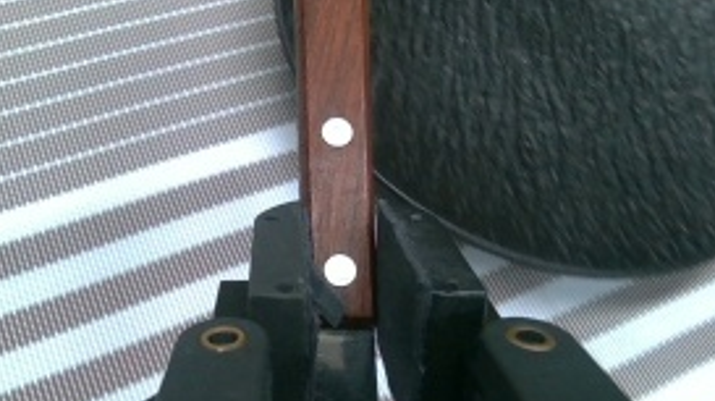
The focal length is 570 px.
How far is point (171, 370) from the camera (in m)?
0.067
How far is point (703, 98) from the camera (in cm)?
22.4
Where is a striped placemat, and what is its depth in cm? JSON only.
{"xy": [85, 85], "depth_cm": 20.5}
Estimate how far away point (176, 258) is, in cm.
18.4
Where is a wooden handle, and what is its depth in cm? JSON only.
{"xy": [339, 153], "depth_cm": 9.5}
